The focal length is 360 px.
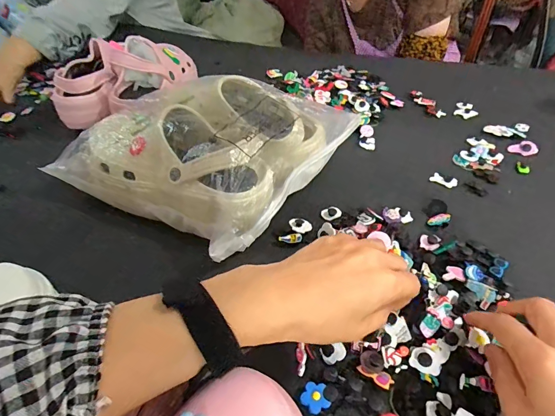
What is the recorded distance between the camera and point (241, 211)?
0.389 m

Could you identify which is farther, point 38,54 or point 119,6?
point 119,6

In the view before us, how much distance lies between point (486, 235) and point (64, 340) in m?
0.436

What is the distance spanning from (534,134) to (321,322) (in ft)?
1.778

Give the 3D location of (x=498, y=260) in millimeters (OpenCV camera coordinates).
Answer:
(242, 58, 392)

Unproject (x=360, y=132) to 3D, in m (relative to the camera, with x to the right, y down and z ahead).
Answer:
(0.137, -0.124, 0.594)

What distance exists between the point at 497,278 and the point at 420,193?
155 millimetres

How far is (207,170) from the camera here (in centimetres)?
38.8

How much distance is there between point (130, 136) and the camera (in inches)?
17.66

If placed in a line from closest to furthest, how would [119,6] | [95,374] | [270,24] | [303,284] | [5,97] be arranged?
[95,374]
[303,284]
[5,97]
[119,6]
[270,24]

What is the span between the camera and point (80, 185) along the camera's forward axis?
19.06 inches

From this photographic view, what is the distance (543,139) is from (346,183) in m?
0.331

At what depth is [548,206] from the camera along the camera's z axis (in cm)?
46.3

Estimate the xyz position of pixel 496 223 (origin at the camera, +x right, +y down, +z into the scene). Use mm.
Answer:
(271, 19, 444)

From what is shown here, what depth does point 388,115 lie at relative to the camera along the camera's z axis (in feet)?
2.084

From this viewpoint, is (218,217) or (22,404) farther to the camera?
(218,217)

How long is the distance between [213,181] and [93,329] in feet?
0.690

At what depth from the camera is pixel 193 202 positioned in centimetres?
41.0

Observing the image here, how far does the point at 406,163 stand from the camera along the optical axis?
53.6 centimetres

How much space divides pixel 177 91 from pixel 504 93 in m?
0.596

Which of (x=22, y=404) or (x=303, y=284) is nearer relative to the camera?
(x=22, y=404)

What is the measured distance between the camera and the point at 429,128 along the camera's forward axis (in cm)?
60.0

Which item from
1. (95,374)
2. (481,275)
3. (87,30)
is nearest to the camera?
(95,374)
